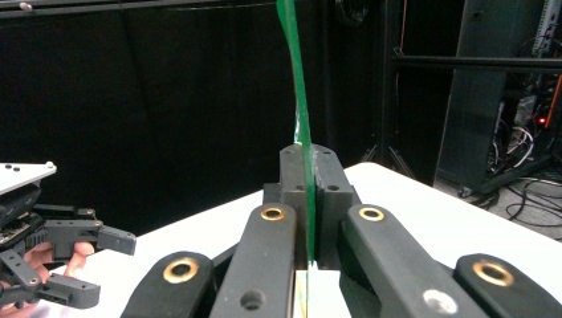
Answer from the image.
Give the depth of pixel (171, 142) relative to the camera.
1054 millimetres.
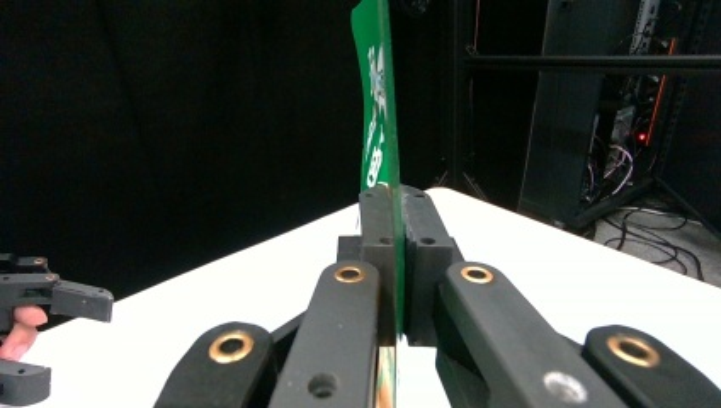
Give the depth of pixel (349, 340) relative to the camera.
55 millimetres.
